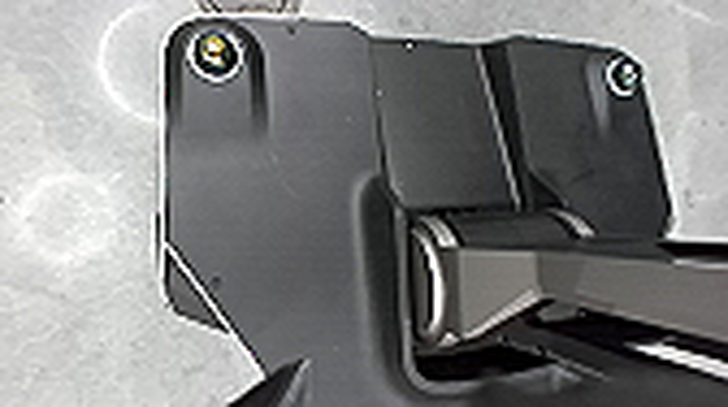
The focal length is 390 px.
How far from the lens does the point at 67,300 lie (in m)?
0.634

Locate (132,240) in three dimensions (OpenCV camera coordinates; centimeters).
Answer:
(-38.8, 6.1, 65.8)

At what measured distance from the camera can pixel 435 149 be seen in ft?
1.676

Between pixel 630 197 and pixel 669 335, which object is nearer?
pixel 669 335

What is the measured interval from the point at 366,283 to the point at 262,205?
13.4 centimetres

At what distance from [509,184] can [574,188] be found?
0.271ft

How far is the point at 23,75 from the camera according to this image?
628mm

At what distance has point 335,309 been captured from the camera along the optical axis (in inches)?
15.59

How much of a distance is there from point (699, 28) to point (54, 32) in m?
1.464

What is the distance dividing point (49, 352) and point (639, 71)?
98.8 centimetres

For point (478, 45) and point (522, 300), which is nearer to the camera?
point (522, 300)

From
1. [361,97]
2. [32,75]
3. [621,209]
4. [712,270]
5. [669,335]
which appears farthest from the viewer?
[32,75]

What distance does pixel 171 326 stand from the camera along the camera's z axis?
67.1cm

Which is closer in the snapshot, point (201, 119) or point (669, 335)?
point (669, 335)

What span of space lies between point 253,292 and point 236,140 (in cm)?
15.7

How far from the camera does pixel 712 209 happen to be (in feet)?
3.359

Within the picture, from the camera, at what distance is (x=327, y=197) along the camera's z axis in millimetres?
420

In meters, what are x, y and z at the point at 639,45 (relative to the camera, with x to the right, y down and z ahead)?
(0.690, -0.398, 0.984)

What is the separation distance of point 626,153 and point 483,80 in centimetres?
22.5

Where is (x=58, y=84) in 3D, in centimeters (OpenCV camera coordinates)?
(-50.4, -19.7, 64.8)

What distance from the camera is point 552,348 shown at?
275 millimetres

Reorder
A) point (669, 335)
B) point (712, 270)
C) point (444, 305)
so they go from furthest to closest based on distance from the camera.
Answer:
point (444, 305) → point (669, 335) → point (712, 270)

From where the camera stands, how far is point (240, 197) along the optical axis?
0.402 meters
